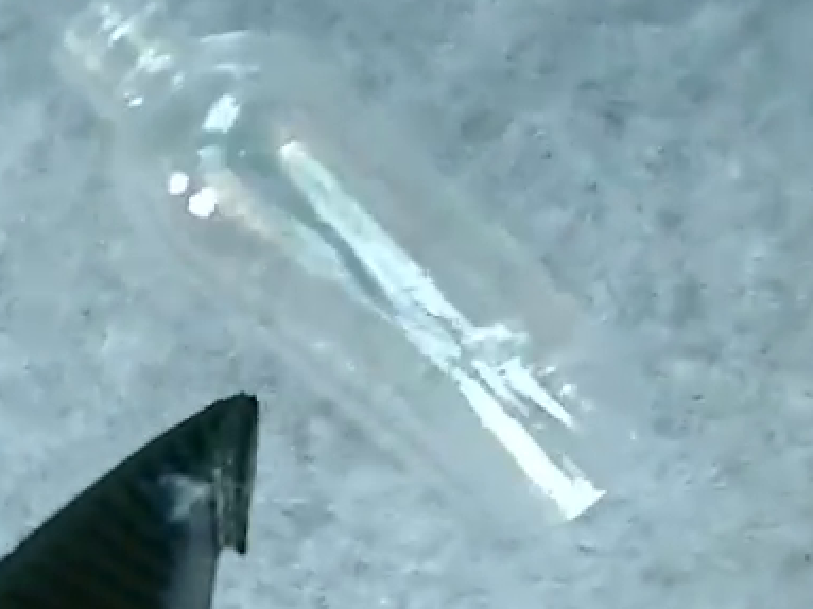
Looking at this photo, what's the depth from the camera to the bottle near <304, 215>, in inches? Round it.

About 7 inches.

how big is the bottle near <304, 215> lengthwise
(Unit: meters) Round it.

Around 0.15 meters, longest side.

